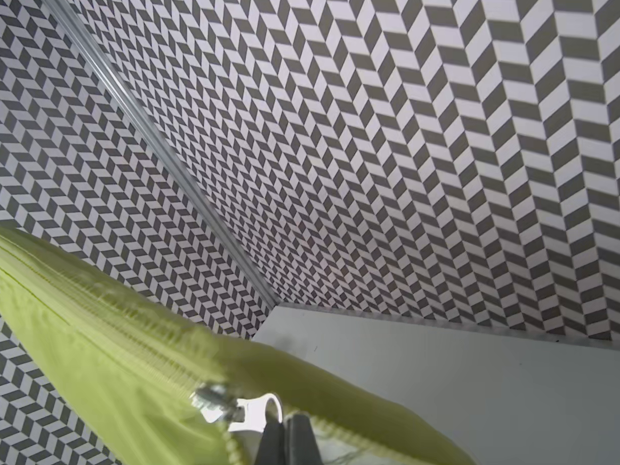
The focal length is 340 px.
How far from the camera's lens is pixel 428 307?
0.636m

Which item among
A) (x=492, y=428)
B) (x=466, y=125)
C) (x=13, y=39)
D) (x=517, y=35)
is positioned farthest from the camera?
(x=13, y=39)

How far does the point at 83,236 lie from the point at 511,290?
79.2 cm

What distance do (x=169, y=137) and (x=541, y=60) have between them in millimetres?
677

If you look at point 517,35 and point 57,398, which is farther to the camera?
point 57,398

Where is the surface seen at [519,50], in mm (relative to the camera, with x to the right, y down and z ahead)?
(191, -159, 346)

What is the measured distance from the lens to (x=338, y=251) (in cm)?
67.9

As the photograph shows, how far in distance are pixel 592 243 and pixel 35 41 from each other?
958mm

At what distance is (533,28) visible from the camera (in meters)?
0.331

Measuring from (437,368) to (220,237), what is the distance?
59.1 centimetres

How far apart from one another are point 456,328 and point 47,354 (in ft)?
1.975

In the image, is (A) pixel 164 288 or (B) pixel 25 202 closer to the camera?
(B) pixel 25 202

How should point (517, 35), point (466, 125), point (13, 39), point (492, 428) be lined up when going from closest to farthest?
1. point (517, 35)
2. point (466, 125)
3. point (492, 428)
4. point (13, 39)

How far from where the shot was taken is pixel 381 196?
21.21 inches

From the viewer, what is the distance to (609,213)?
1.300 feet

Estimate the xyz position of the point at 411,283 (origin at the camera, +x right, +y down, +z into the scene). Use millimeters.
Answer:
(174, 86, 624)

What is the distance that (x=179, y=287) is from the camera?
0.837 metres

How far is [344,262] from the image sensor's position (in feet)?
2.264

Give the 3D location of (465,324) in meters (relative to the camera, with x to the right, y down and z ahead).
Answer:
(0.260, 0.147, 0.612)

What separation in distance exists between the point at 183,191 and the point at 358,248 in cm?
48.0

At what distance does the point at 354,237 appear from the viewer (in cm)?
62.9

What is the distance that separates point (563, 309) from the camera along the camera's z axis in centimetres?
49.5

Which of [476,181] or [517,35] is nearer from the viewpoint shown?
[517,35]
